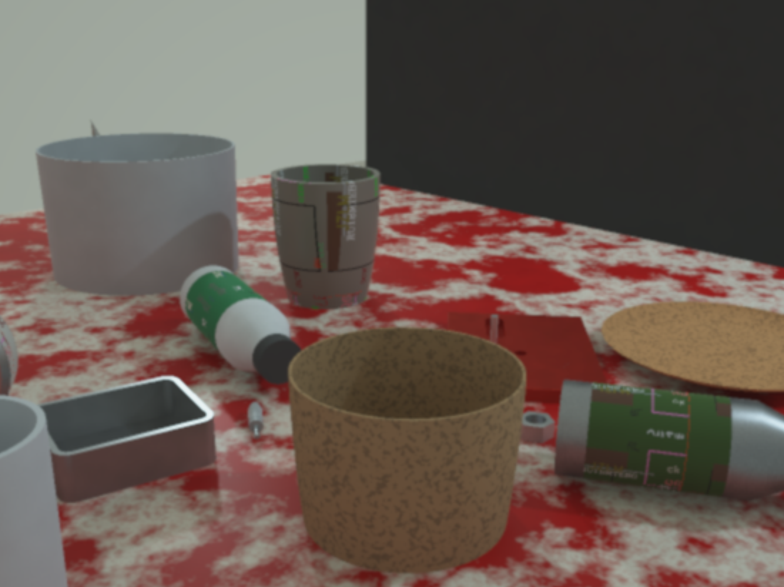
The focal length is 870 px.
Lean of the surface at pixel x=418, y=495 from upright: 4 deg
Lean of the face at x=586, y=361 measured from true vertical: 90 deg
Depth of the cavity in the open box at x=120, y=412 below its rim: 2.4 centimeters
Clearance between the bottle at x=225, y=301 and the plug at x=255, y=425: 1.9 centimeters
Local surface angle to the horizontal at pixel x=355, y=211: 88 deg
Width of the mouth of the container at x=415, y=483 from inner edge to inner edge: 10.8 centimeters
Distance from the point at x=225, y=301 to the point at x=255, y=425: 12.1 centimeters
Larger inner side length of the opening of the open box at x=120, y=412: 7.8 centimeters
